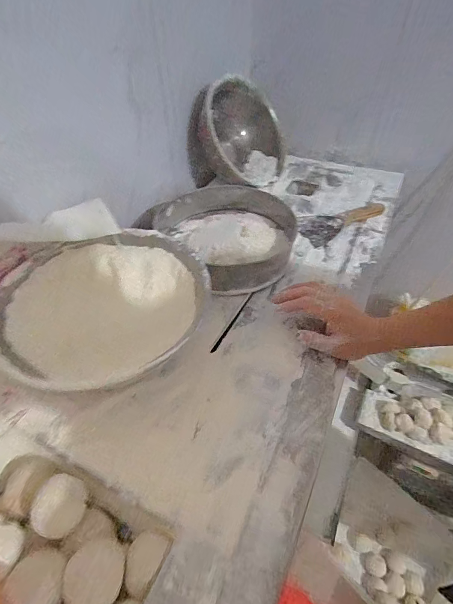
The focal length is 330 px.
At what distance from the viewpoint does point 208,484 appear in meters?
0.351

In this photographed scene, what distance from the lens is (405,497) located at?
3.557ft

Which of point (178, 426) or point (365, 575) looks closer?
point (178, 426)

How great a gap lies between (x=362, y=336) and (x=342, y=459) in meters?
0.753

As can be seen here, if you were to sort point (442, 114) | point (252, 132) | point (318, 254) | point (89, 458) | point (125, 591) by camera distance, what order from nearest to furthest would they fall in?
point (125, 591) < point (89, 458) < point (318, 254) < point (442, 114) < point (252, 132)

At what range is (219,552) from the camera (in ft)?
1.009

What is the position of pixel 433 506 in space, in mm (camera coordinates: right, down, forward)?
(680, 672, 1080)

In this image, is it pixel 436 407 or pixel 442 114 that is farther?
pixel 436 407

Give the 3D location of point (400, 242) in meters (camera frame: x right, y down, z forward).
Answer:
(0.518, -0.177, 0.973)

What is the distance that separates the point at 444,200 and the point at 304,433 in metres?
0.752

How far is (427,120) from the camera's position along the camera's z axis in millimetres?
737

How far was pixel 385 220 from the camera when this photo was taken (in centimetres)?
67.4

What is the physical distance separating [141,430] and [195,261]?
243 millimetres

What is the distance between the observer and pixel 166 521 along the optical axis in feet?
1.086

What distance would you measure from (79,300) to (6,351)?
0.375 feet

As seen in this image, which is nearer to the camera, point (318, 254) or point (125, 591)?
point (125, 591)

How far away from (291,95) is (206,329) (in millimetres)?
567

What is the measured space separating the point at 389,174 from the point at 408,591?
116.1 centimetres

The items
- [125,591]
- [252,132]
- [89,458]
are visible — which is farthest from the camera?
[252,132]

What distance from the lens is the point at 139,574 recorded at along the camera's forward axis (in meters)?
0.312

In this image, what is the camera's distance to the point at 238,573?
29.5 cm

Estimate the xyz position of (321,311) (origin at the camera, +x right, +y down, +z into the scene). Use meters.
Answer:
(0.129, 0.013, 0.443)

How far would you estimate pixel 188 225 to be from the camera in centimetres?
67.5
